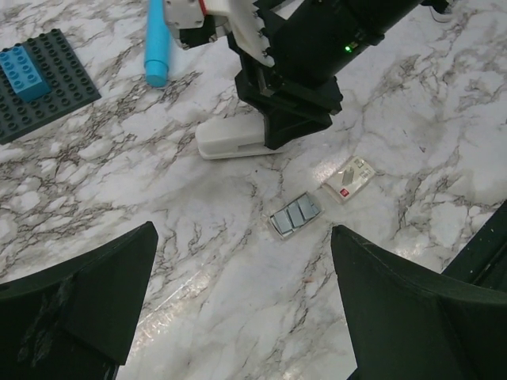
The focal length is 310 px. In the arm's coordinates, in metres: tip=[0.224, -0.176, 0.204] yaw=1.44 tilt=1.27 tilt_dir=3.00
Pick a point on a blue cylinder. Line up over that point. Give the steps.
Blue cylinder: pixel (157, 32)
Spot straight below the gripper: (245, 281)
Offset right in the picture ≈ -0.113 m
Offset up in the picture ≈ 0.303 m
Picture right, in the arm's axes = (cos(yaw), sin(yaw)) = (cos(1.44), sin(1.44)) = (0.130, 0.991)
Picture up, in the arm's axes = (-sin(yaw), cos(yaw)) = (-0.991, 0.130)
Move = offset right * picture right + offset up * picture up = -0.113 * (0.130, 0.991) + 0.303 * (-0.991, 0.130) = (-0.315, -0.073) m
Goal = tip + move = (0.224, -0.176) + (-0.315, -0.073) = (-0.091, -0.249) m
Length of the move = sqrt((-0.315)^2 + (-0.073)^2) = 0.323 m
Lined up already (within 0.02 m)? 0.323 >= 0.02, so no
